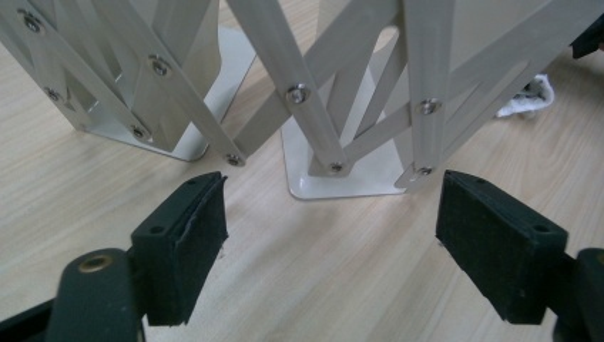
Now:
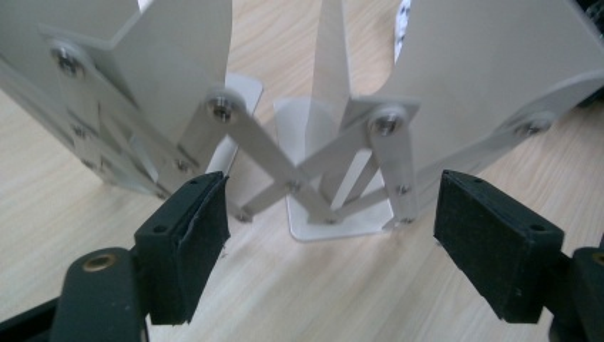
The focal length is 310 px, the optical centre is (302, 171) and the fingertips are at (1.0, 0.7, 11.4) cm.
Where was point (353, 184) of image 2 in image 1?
[370, 99]
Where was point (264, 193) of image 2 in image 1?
[261, 111]
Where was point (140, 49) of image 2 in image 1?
out of view
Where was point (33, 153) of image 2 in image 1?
out of view
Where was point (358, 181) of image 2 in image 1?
[376, 93]
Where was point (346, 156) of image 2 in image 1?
[367, 41]
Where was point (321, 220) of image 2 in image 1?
[325, 163]
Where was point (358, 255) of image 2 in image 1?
[366, 218]
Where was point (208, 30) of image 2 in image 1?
out of view
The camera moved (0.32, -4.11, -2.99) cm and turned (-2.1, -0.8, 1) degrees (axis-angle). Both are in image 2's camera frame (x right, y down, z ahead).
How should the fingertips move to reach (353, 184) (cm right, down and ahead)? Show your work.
Match in image 1: (370, 99)
Lens distortion: small
Corrected for the turn = (370, 99) rotated by (2.1, 0.8, -1) degrees = (374, 85)
Disparity in y = 85 - 184 = -99 px
Pixels from centre = 85 - 171 = -86 px
Depth = (focal length × move down - pixels from centre × move ahead) / disparity = (310 × (-4.11) - (-86) × (-2.99)) / (-99) = (-1274.1 - 257.14) / (-99) = -1531.24 / (-99) = 15.5 cm
Right of the camera = (x - centre x) × depth / focal length = (353 - 302) × 15.5 / 310 = 2.5 cm
Down from the camera = (y - centre y) × depth / focal length = (184 - 171) × 15.5 / 310 = 0.7 cm
Offset = (right, down, depth) - fingertips = (2.5, 0.7, 15.5) - (1.0, 0.7, 11.4) = (1.5, 0.0, 4.1) cm
Is that point where the fingertips would close? no
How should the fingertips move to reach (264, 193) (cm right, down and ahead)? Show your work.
Match in image 1: (261, 111)
Lens distortion: small
Corrected for the turn = (261, 111) rotated by (2.1, 0.8, -1) degrees = (264, 100)
Disparity in y = 100 - 193 = -93 px
Pixels from centre = 100 - 171 = -71 px
Depth = (focal length × move down - pixels from centre × move ahead) / disparity = (310 × (-4.11) - (-71) × (-2.99)) / (-93) = (-1274.1 - 212.29) / (-93) = -1486.39 / (-93) = 16.0 cm
Right of the camera = (x - centre x) × depth / focal length = (264 - 302) × 16.0 / 310 = -2.0 cm
Down from the camera = (y - centre y) × depth / focal length = (193 - 171) × 16.0 / 310 = 1.1 cm
Offset = (right, down, depth) - fingertips = (-2.0, 1.1, 16.0) - (1.0, 0.7, 11.4) = (-3.0, 0.4, 4.6) cm
Is that point where the fingertips would close? no
